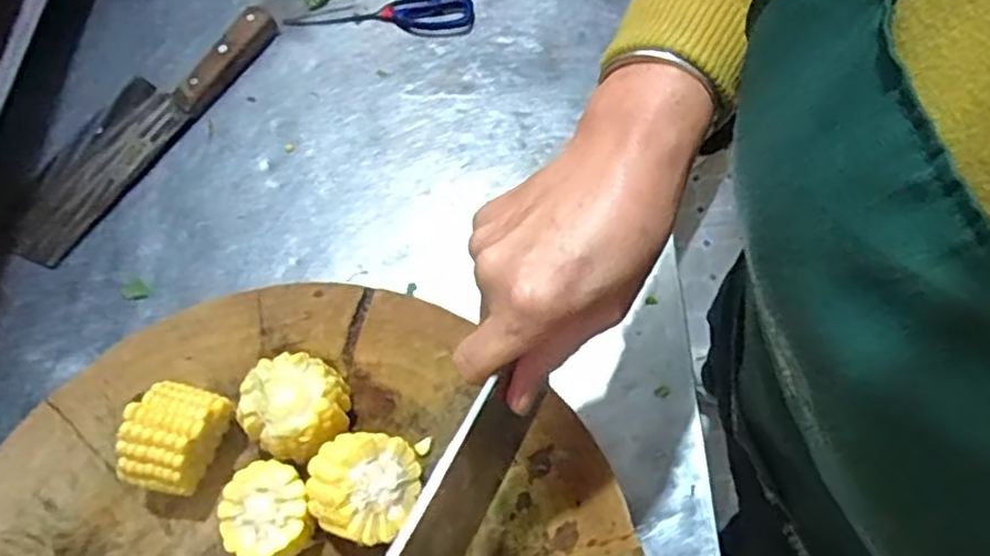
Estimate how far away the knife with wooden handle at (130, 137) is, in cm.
62.7
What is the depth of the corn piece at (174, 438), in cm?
40.3
